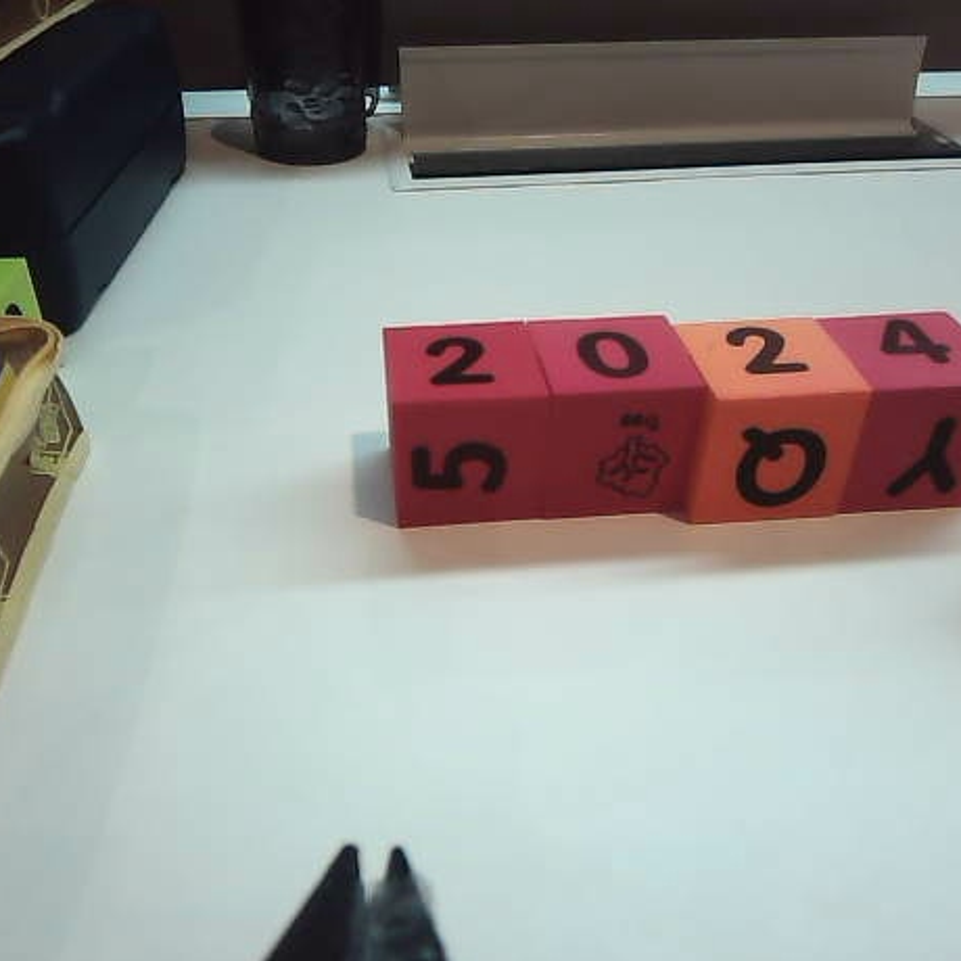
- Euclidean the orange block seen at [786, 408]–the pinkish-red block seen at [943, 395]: 2.0 in.
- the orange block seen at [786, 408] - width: 2.0 in.
